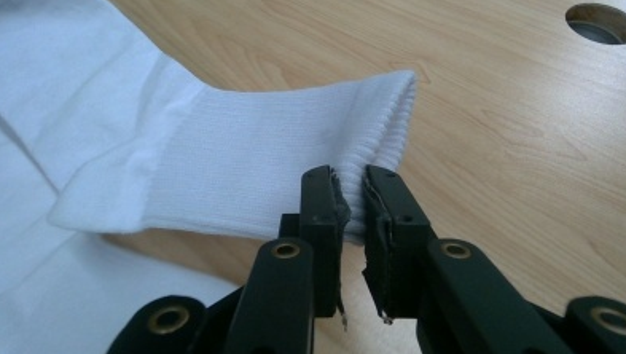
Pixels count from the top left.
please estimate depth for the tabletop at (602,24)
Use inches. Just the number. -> 10.2
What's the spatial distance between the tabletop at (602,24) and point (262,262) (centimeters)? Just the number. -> 32.9
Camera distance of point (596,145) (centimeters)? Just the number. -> 19.4
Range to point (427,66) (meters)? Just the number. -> 0.231
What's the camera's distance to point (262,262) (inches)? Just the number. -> 2.7
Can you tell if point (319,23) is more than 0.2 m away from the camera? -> Yep
